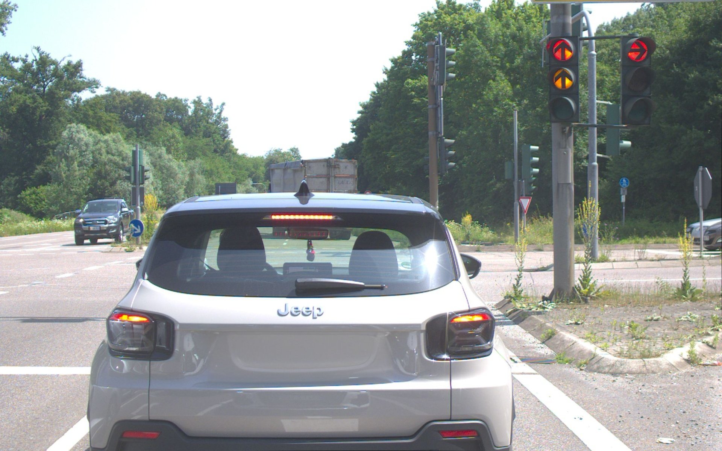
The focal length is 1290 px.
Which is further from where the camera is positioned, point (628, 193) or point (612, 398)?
point (628, 193)

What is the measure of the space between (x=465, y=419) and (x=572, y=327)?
9649 mm

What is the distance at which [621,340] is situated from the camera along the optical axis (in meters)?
12.8

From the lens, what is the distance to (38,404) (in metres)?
9.50

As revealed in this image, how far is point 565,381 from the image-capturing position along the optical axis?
10.9 m

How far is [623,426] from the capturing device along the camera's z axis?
883 centimetres

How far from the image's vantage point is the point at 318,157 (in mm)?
60536

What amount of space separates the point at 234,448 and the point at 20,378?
6.39 meters

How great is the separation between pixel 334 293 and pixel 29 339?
747 centimetres

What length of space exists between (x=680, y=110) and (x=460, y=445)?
176ft

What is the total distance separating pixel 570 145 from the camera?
6430 cm

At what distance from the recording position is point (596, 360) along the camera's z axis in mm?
11890

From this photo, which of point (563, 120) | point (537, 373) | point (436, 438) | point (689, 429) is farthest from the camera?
point (563, 120)

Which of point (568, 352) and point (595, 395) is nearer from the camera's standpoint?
point (595, 395)

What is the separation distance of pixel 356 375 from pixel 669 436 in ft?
13.4

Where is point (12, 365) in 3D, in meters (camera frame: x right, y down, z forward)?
(-3.13, 1.30, 11.62)

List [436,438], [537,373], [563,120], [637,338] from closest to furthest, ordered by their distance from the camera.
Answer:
[436,438] < [537,373] < [637,338] < [563,120]

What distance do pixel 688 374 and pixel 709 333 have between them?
190 centimetres

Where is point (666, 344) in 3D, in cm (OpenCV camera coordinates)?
(291, 116, 1215)

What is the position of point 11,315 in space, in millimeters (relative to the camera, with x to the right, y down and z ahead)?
(-4556, 1228, 16914)

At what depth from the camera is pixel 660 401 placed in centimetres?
987

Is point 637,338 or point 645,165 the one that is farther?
point 645,165

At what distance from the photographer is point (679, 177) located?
56886mm
